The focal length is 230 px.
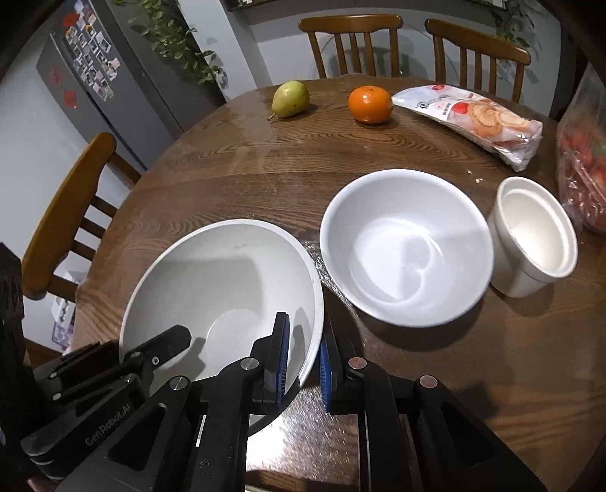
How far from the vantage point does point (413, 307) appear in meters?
0.151

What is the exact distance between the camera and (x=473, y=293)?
106 mm

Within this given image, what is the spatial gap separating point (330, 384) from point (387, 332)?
0.097 m

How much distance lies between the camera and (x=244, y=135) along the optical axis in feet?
1.075

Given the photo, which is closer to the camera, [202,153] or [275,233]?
[275,233]

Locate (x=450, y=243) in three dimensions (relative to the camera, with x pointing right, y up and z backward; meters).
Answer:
(0.111, 0.011, -0.148)

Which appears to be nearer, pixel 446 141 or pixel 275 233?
pixel 275 233

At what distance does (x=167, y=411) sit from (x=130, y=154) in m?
1.525

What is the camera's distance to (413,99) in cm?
25.6

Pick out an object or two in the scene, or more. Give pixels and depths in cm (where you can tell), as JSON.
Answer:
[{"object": "cup", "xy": [534, 234]}, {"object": "mid bowl", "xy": [408, 249], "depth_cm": 16.9}, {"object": "worktop", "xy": [245, 159], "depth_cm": 29.0}, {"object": "big bowl", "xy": [228, 275], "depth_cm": 16.0}]

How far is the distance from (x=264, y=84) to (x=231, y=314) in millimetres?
1358

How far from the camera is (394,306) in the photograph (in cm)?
15.5

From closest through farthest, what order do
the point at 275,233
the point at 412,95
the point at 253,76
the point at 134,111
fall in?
the point at 275,233 < the point at 412,95 < the point at 134,111 < the point at 253,76

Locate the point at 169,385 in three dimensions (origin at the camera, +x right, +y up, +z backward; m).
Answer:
(-0.044, -0.042, -0.060)

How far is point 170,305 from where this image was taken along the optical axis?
0.492ft

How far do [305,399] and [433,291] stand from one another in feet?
0.395

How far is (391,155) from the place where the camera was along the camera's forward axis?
0.759 ft

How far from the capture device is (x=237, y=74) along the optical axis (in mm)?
926
